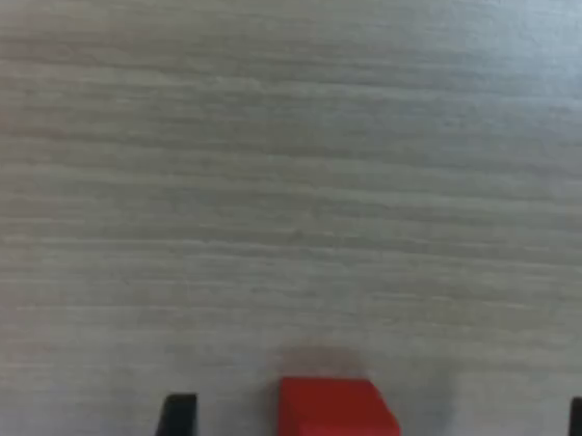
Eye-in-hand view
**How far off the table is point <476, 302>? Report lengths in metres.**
~0.000m

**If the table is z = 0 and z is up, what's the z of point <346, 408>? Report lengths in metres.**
~0.017m

